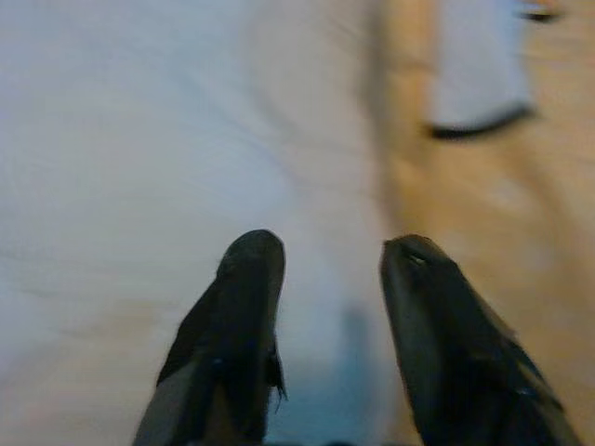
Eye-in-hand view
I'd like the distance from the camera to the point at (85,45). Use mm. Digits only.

203

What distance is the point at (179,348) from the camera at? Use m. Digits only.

0.066

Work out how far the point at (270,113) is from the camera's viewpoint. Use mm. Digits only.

207

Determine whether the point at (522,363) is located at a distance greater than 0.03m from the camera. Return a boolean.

True

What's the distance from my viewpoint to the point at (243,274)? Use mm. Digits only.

78

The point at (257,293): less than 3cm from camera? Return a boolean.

False

